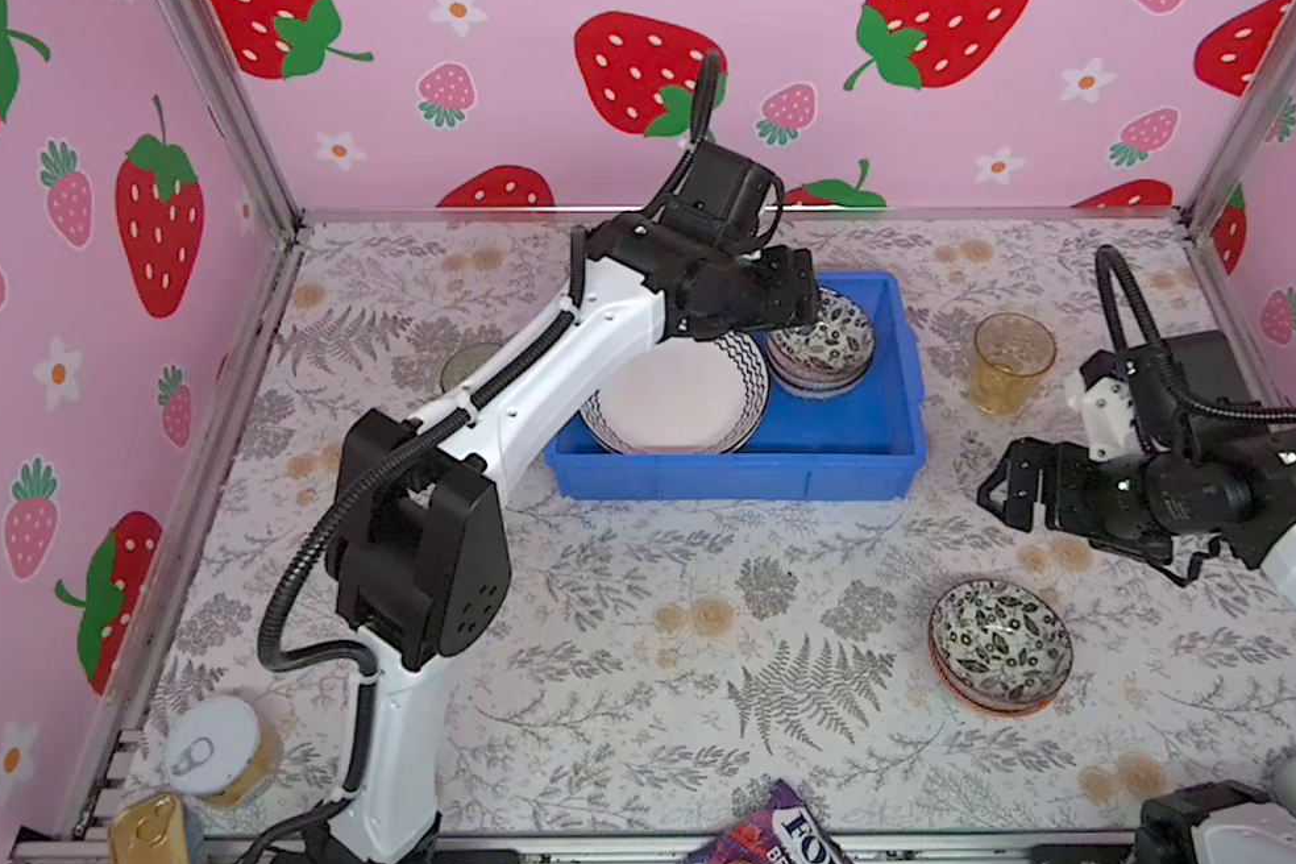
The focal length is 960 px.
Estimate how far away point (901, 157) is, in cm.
121.5
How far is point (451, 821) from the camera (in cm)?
80.1
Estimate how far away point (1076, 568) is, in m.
0.938
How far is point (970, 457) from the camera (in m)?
1.021
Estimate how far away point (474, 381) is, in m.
0.561
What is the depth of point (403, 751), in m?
0.596
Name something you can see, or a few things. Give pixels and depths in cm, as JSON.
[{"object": "tin can", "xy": [220, 751], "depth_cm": 78.1}, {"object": "amber glass cup", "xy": [1000, 369], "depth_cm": 99.1}]
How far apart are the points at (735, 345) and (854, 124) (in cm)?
32.6
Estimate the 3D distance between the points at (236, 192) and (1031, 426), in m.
0.983
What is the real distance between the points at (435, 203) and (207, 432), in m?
0.397
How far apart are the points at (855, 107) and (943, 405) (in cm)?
36.8
